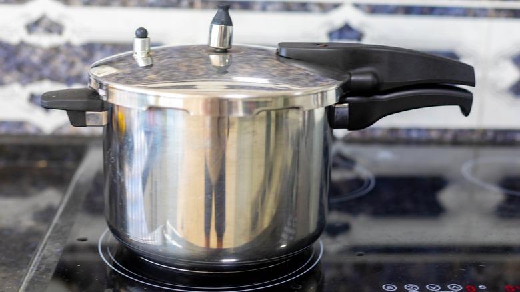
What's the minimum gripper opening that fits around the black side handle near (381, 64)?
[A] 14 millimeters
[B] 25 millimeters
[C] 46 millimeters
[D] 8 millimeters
[C]
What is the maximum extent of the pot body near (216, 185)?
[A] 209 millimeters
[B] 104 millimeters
[A]
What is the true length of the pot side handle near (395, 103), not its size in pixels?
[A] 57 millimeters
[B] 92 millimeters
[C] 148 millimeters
[C]
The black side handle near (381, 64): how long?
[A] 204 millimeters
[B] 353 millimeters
[A]
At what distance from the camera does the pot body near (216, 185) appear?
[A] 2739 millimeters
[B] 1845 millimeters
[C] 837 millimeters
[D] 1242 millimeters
[C]
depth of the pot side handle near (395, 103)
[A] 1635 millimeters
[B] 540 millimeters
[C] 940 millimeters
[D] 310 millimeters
[C]
